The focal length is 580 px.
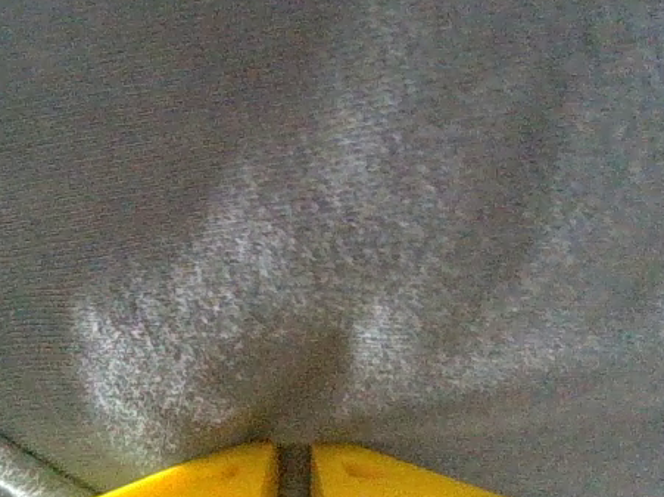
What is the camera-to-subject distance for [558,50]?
69mm

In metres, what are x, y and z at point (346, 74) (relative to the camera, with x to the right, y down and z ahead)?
(0.002, -0.020, 0.068)

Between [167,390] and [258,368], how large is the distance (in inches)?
0.54

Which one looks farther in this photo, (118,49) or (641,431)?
(641,431)

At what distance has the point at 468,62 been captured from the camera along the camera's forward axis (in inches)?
2.71

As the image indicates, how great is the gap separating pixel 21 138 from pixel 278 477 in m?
0.062

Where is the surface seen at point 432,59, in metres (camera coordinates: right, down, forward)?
(0.012, -0.022, 0.068)

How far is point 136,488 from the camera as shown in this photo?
0.071 m

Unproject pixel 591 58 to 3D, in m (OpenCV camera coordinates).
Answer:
(0.030, -0.022, 0.069)

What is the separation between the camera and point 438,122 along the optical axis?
0.233ft

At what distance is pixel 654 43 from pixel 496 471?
6.5 centimetres

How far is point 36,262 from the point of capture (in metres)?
0.074

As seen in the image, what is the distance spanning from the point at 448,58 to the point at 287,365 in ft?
0.151

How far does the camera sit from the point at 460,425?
8.9 centimetres

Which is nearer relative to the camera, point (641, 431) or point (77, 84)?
point (77, 84)

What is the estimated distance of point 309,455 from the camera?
0.295ft

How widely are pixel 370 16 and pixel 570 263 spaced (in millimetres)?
42

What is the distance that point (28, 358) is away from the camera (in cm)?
8.0

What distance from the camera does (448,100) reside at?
0.230 ft

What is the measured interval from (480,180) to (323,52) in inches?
0.99
